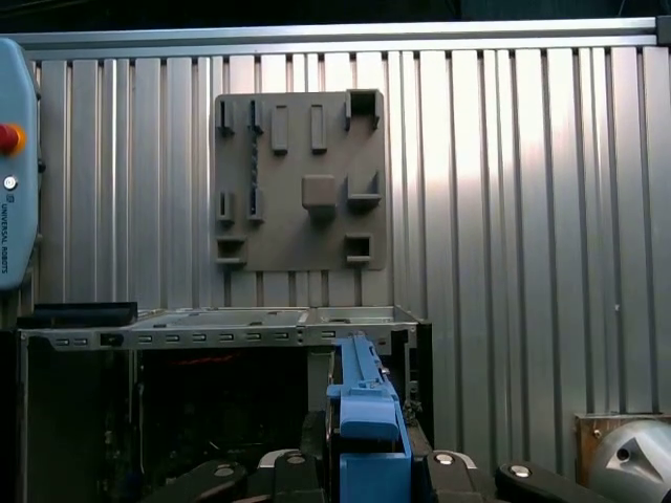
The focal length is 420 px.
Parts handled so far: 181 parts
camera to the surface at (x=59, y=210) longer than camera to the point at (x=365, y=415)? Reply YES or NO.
YES
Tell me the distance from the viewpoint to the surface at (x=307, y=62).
51.3 centimetres
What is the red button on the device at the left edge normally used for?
It is normally used to stop the robot in an emergency.
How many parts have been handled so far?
So far, 181 parts have been handled.
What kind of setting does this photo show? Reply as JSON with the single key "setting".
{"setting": "robot work cell"}
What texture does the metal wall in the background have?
Vertical ridges and grooves
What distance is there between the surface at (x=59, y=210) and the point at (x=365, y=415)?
53.1 centimetres
